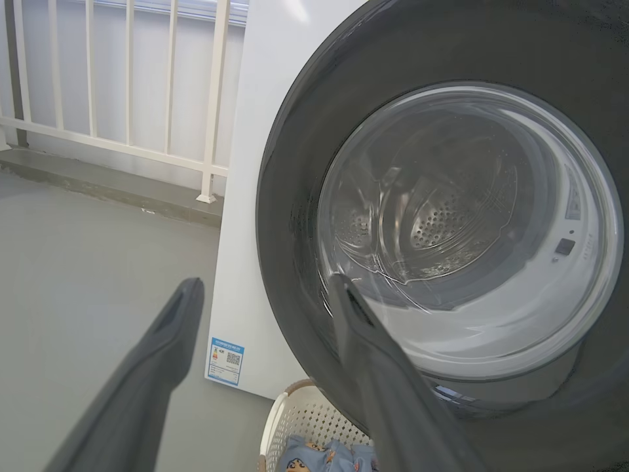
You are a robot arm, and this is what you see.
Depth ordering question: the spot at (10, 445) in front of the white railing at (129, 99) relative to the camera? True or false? true
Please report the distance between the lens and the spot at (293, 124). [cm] 38.5 cm
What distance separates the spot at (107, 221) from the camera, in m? 1.065 m
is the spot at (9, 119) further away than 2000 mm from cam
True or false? false
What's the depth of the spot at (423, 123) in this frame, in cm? 41.0 cm
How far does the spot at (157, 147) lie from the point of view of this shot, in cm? 119.2 cm
